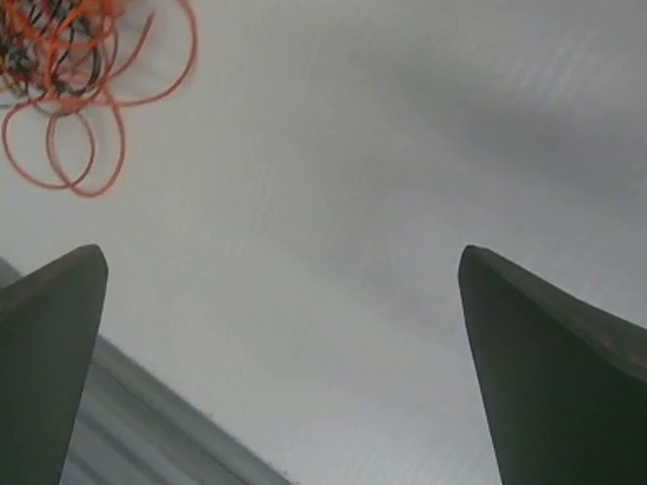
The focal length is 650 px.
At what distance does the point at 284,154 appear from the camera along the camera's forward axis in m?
0.269

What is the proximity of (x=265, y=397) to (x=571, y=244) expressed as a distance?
15.0 cm

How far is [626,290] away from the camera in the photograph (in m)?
0.225

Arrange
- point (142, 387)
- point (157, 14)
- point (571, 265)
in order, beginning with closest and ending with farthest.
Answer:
point (571, 265), point (157, 14), point (142, 387)

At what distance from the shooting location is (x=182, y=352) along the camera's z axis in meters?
0.318

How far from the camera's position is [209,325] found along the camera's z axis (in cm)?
30.7

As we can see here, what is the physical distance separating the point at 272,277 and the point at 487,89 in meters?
0.120

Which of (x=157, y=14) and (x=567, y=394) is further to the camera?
(x=157, y=14)

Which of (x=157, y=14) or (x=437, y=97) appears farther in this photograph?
(x=157, y=14)

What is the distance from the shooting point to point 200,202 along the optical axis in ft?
0.963

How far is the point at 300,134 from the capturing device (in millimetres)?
264

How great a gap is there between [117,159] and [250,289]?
0.093 metres

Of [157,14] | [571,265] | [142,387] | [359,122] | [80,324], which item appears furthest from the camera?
[142,387]

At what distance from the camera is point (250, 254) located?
0.288 meters

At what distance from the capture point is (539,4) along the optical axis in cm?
21.6

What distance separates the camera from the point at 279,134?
26.9 cm

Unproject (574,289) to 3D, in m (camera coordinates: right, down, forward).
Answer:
(0.086, 0.016, 0.232)

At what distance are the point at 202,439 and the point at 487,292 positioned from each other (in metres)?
0.228

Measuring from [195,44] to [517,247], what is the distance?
0.158 meters

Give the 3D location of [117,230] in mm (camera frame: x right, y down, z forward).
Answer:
(-103, -6, 320)

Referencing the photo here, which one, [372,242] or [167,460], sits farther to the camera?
[167,460]

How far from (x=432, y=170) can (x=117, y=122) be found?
15.6 cm

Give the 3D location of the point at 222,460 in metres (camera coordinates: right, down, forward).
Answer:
(-0.050, 0.106, 0.322)
